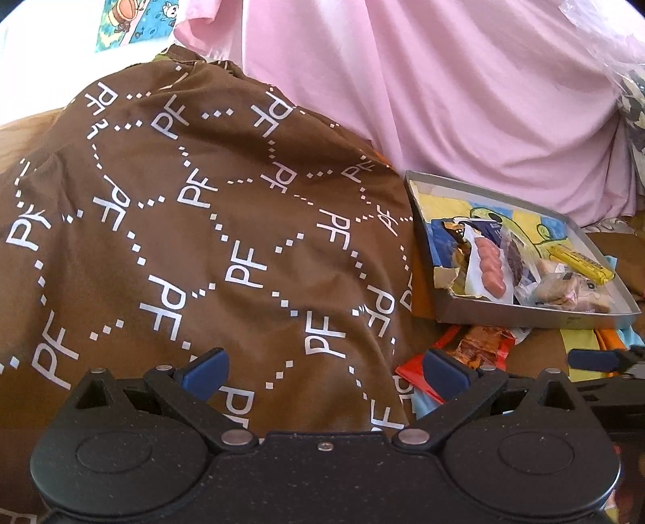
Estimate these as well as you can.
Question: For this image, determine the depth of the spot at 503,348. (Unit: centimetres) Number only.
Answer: 24

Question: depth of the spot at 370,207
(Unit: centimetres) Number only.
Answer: 27

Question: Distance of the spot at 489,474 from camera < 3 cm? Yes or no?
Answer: No

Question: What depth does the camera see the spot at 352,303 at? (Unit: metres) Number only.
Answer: 0.20

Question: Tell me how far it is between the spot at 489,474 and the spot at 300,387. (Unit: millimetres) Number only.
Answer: 132

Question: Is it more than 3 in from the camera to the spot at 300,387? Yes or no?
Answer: Yes

